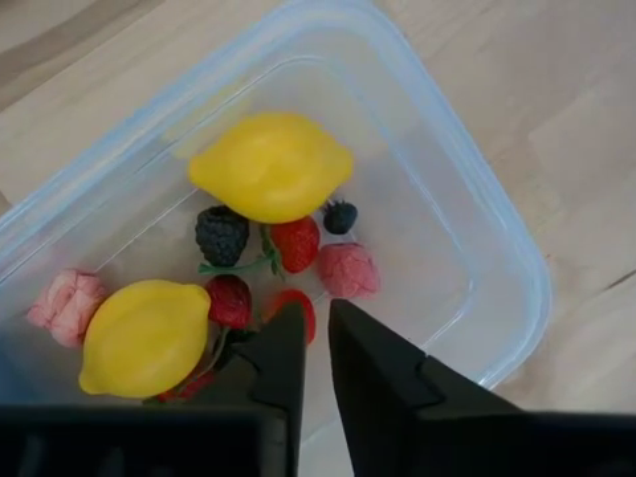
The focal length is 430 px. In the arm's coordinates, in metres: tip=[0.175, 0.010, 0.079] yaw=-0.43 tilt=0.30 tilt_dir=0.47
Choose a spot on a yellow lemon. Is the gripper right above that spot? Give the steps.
Yellow lemon: pixel (147, 330)
Where the gripper would land: (252, 264)
Offset right in the picture ≈ -0.044 m
Offset up in the picture ≈ -0.019 m
Picture right, in the arm's axes = (cos(yaw), sin(yaw)) = (cos(-0.43), sin(-0.43)) = (0.909, -0.417)
Picture up, in the arm's axes = (-sin(yaw), cos(yaw)) = (0.417, 0.909)
Move = offset right * picture right + offset up * picture up = -0.044 * (0.909, -0.417) + (-0.019) * (0.417, 0.909) = (-0.048, 0.001) m
New position = tip + move = (0.175, 0.010) + (-0.048, 0.001) = (0.127, 0.011) m
Length of the move = sqrt((-0.048)^2 + 0.001^2) = 0.048 m
Lined up (within 0.02 m)? 0.048 >= 0.02, so no
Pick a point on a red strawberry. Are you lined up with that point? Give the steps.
Red strawberry: pixel (229, 313)
Where the gripper would land: (252, 264)
Offset right in the picture ≈ -0.012 m
Offset up in the picture ≈ -0.019 m
Picture right, in the arm's axes = (cos(yaw), sin(yaw)) = (cos(-0.43), sin(-0.43)) = (0.909, -0.417)
Picture up, in the arm's axes = (-sin(yaw), cos(yaw)) = (0.417, 0.909)
Move = offset right * picture right + offset up * picture up = -0.012 * (0.909, -0.417) + (-0.019) * (0.417, 0.909) = (-0.019, -0.012) m
New position = tip + move = (0.175, 0.010) + (-0.019, -0.012) = (0.156, -0.002) m
Length of the move = sqrt((-0.019)^2 + (-0.012)^2) = 0.022 m
Lined up (within 0.02 m)? 0.022 >= 0.02, so no
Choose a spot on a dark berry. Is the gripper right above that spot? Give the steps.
Dark berry: pixel (221, 225)
Where the gripper would land: (252, 264)
Offset right in the picture ≈ -0.015 m
Offset up in the picture ≈ 0.018 m
Picture right, in the arm's axes = (cos(yaw), sin(yaw)) = (cos(-0.43), sin(-0.43)) = (0.909, -0.417)
Picture up, in the arm's axes = (-sin(yaw), cos(yaw)) = (0.417, 0.909)
Move = offset right * picture right + offset up * picture up = -0.015 * (0.909, -0.417) + 0.018 * (0.417, 0.909) = (-0.006, 0.023) m
New position = tip + move = (0.175, 0.010) + (-0.006, 0.023) = (0.169, 0.033) m
Length of the move = sqrt((-0.006)^2 + 0.023^2) = 0.024 m
Lined up (within 0.02 m)? 0.024 >= 0.02, so no
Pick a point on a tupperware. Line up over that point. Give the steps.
Tupperware: pixel (274, 72)
Where the gripper would land: (252, 264)
Offset right in the picture ≈ 0.011 m
Offset up in the picture ≈ 0.086 m
Picture right, in the arm's axes = (cos(yaw), sin(yaw)) = (cos(-0.43), sin(-0.43)) = (0.909, -0.417)
Picture up, in the arm's axes = (-sin(yaw), cos(yaw)) = (0.417, 0.909)
Move = offset right * picture right + offset up * picture up = 0.011 * (0.909, -0.417) + 0.086 * (0.417, 0.909) = (0.046, 0.074) m
New position = tip + move = (0.175, 0.010) + (0.046, 0.074) = (0.221, 0.084) m
Length of the move = sqrt(0.046^2 + 0.074^2) = 0.087 m
Already lined up (within 0.02 m)? 0.087 >= 0.02, so no
